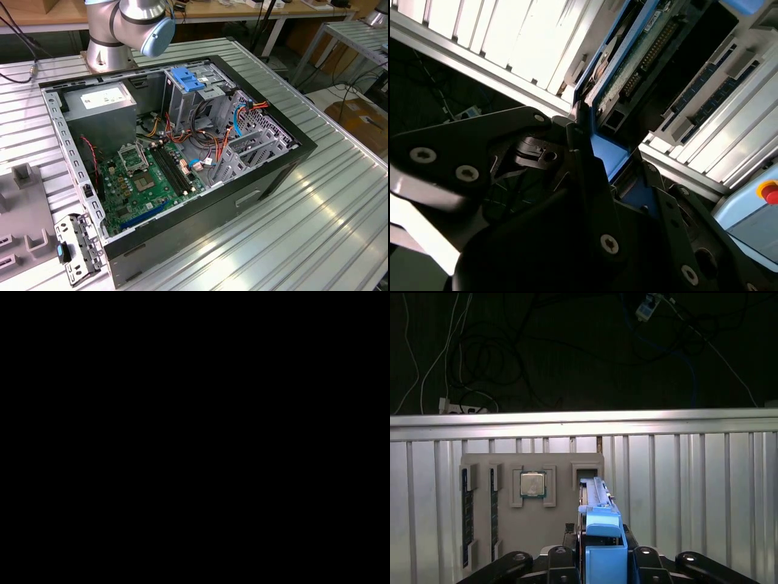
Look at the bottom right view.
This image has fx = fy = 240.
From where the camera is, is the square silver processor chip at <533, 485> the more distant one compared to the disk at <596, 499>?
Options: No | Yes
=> Yes
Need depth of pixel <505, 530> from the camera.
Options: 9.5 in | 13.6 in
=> 13.6 in
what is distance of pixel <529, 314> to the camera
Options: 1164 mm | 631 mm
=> 1164 mm
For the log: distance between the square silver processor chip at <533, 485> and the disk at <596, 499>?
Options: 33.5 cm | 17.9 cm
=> 17.9 cm
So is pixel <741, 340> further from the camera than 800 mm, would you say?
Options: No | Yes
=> Yes
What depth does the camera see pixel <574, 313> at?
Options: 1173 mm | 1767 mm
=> 1173 mm
